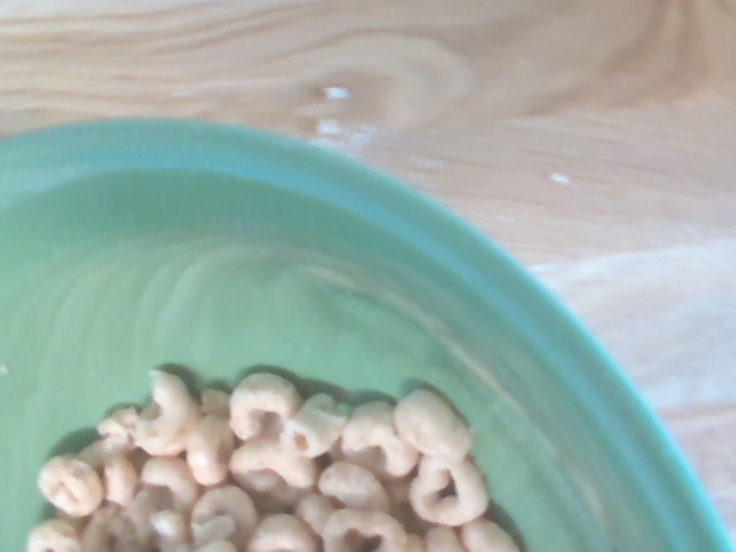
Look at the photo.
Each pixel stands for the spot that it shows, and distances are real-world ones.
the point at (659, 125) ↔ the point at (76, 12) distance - 193 mm.
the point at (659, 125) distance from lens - 348 mm.
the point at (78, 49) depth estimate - 328 mm.
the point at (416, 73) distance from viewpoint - 340 mm.
